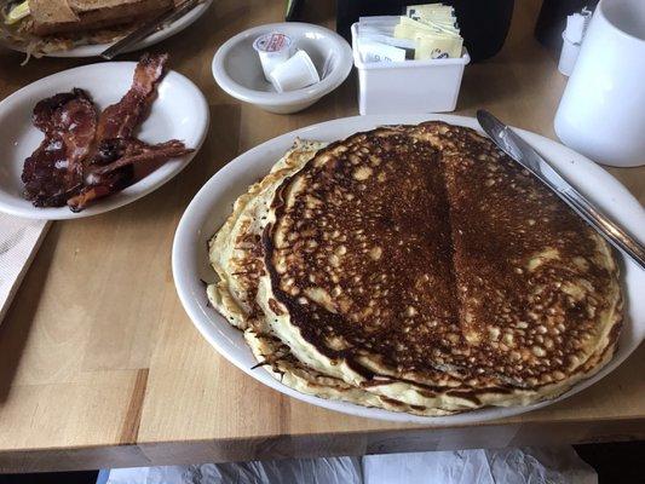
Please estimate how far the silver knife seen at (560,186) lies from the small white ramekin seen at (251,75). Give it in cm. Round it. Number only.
27
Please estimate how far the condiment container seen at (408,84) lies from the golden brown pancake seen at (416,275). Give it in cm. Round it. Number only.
18
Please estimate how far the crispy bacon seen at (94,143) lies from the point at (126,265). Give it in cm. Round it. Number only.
11
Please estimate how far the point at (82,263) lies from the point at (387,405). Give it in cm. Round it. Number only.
24
